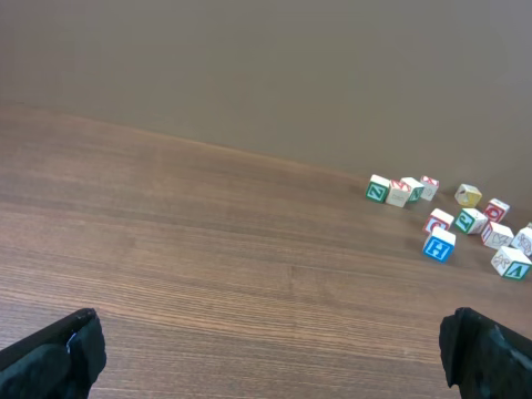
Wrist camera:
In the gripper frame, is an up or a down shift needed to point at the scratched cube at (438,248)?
Down
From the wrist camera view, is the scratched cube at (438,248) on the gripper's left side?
No
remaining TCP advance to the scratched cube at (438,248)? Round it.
About 12 inches
